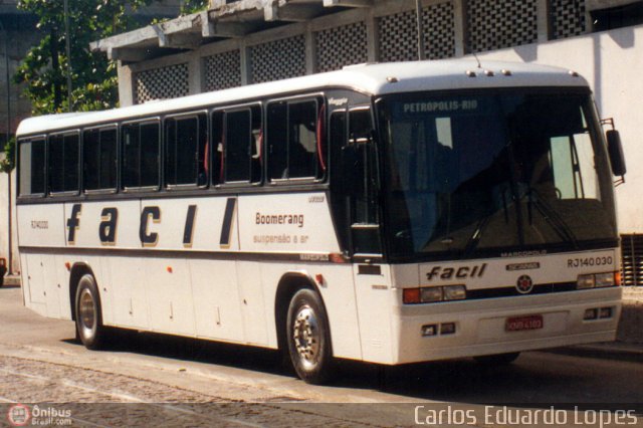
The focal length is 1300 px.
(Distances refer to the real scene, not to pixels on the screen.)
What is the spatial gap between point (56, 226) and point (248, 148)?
544 cm

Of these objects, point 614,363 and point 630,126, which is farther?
point 630,126

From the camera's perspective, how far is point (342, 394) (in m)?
11.3

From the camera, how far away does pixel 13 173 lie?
125 feet

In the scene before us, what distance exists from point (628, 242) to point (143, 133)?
739cm

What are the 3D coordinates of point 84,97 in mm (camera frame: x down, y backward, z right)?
(-3727, -41875, -7600)

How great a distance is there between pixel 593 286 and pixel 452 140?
5.90 feet

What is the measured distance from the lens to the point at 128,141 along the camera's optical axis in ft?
52.5

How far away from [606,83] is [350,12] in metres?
6.51

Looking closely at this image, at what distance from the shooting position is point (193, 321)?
47.7 ft

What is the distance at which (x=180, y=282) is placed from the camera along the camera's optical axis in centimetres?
1471

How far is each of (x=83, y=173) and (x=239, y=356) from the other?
3527 millimetres

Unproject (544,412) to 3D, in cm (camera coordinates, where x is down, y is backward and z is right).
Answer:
(147, -969, 165)

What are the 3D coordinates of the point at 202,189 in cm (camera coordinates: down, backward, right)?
(-26, -1400, -128)

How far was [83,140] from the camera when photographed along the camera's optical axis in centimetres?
1719

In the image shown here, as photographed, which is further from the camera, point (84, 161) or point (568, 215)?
point (84, 161)

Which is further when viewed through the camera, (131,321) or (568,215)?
(131,321)

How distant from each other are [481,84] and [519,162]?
75 centimetres

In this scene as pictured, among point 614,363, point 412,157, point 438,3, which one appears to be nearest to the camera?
point 412,157

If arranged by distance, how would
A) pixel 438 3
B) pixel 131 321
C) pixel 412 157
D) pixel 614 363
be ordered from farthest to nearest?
pixel 438 3 > pixel 131 321 > pixel 614 363 > pixel 412 157

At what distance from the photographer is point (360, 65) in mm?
11789

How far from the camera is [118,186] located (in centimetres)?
1614

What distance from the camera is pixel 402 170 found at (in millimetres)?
10812
